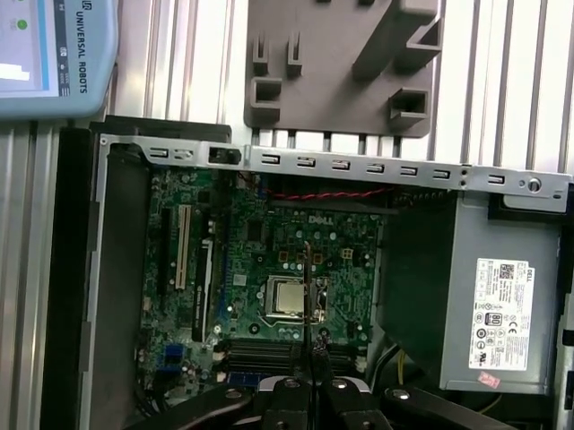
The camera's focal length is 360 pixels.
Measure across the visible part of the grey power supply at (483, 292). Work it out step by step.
True span ~ 15.2 cm
Edges: (383, 287), (556, 297)
Span in pixels = sqrt((556 - 383)**2 + (297 - 287)**2) = 173 px
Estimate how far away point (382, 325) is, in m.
0.372
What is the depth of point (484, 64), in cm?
40.0
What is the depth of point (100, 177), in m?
0.219
